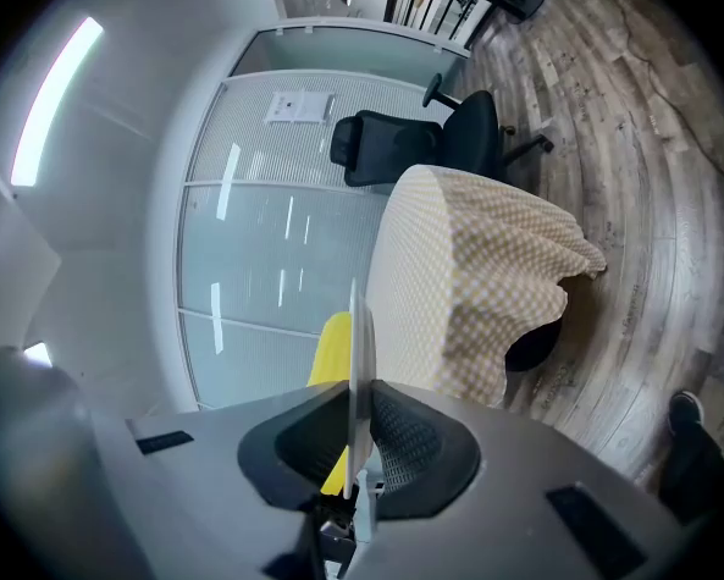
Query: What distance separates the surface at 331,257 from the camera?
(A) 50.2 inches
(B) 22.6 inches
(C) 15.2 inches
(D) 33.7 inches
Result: (A) 50.2 inches
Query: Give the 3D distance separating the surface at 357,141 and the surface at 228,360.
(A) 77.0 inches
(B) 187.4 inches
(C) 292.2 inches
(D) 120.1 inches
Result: (A) 77.0 inches
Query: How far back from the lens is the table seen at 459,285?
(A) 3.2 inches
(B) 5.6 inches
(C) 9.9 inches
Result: (C) 9.9 inches
